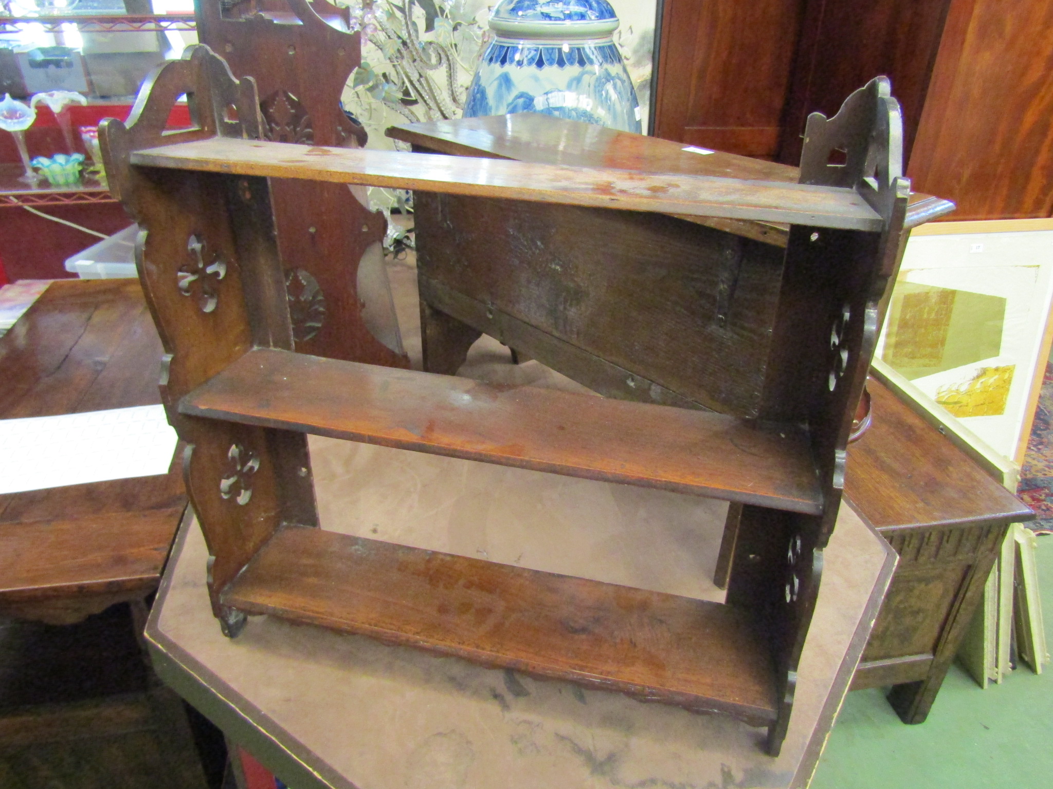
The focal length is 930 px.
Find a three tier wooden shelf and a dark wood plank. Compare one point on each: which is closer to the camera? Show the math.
Three tier wooden shelf: at (511, 425), depth ≈ 77.9 cm
Dark wood plank: at (520, 180), depth ≈ 66.5 cm
Compare the depths: 66.5 < 77.9
Closer: dark wood plank
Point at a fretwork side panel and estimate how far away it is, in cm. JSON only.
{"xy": [212, 317], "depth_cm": 82.3}
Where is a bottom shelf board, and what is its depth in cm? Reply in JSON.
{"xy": [517, 620], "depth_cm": 84.4}
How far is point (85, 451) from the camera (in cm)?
104.9
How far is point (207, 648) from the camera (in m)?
0.861
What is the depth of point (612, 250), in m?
0.965
